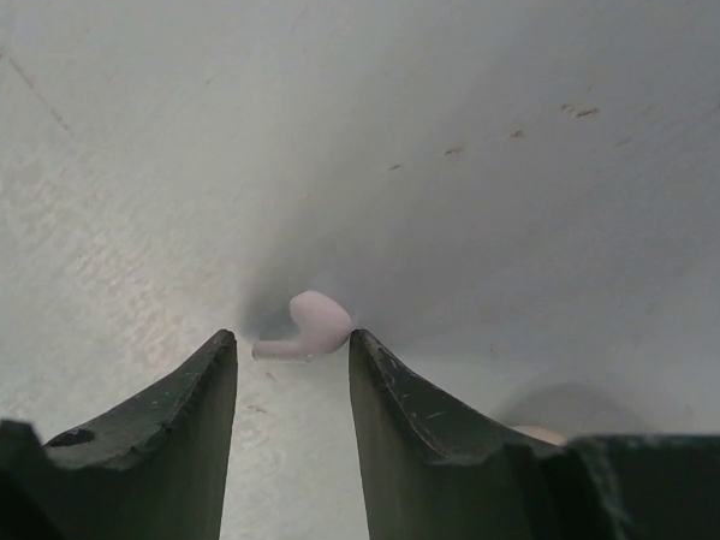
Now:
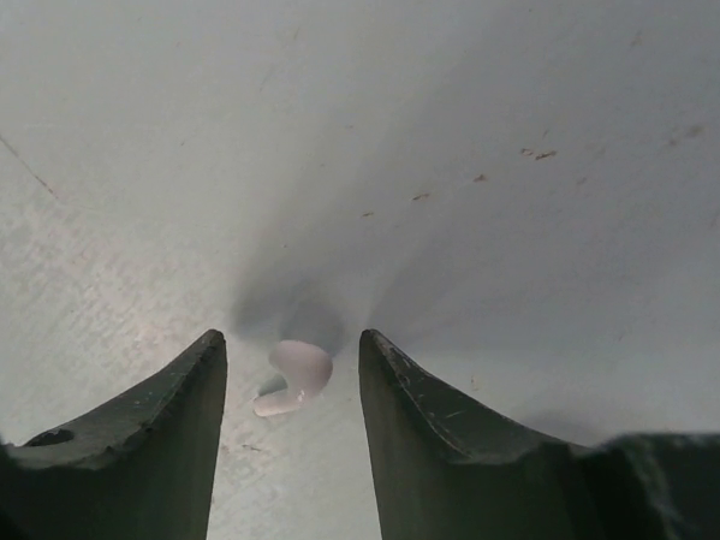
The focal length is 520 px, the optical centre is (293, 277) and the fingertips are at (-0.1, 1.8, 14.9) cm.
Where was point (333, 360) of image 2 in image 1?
[350, 318]
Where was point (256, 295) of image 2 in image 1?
[273, 247]
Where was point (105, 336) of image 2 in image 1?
[112, 284]
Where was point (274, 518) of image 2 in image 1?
[275, 485]
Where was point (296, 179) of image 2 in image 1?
[324, 125]
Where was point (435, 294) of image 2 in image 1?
[460, 254]
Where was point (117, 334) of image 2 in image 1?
[125, 283]
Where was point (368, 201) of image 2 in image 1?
[397, 153]
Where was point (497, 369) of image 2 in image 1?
[517, 340]
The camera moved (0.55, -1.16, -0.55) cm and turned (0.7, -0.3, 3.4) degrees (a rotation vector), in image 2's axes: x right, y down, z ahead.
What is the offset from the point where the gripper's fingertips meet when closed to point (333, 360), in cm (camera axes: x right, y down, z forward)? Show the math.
Match in image 1: (350, 318)
Lens distortion: small
With the camera's turn undone = (350, 318) rotated by (-0.7, 0.3, -3.4) degrees = (355, 321)
Shift in y = 321 - 360 = -39 px
Pixels from centre = 321 - 277 = 44 px
Depth = (focal length · move down - pixels from centre · move ahead) / shift = (520 · (-1.16) - 44 · (-0.55)) / (-39) = (-603.2 - (-24.2)) / (-39) = -579 / (-39) = 14.8 cm
Right of the camera = (x - centre x) · depth / focal length = (333 - 293) · 14.8 / 520 = 1.1 cm
Down from the camera = (y - centre y) · depth / focal length = (360 - 277) · 14.8 / 520 = 2.4 cm
Offset = (right, down, depth) - fingertips = (1.1, 2.4, 14.8) - (-0.1, 1.8, 14.9) = (1.2, 0.6, -0.1) cm
Would the fingertips close on that exact spot? yes
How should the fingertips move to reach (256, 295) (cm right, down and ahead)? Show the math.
Match in image 1: (273, 247)
Lens distortion: small
With the camera's turn undone = (273, 247) rotated by (-0.7, 0.3, -3.4) degrees = (274, 255)
Shift in y = 255 - 295 = -40 px
Pixels from centre = 255 - 277 = -22 px
Depth = (focal length · move down - pixels from centre · move ahead) / shift = (520 · (-1.16) - (-22) · (-0.55)) / (-40) = (-603.2 - 12.1) / (-40) = -615.3 / (-40) = 15.4 cm
Right of the camera = (x - centre x) · depth / focal length = (256 - 293) · 15.4 / 520 = -1.1 cm
Down from the camera = (y - centre y) · depth / focal length = (295 - 277) · 15.4 / 520 = 0.5 cm
Offset = (right, down, depth) - fingertips = (-1.1, 0.5, 15.4) - (-0.1, 1.8, 14.9) = (-1.0, -1.3, 0.5) cm
Would the fingertips close on that exact spot? maybe
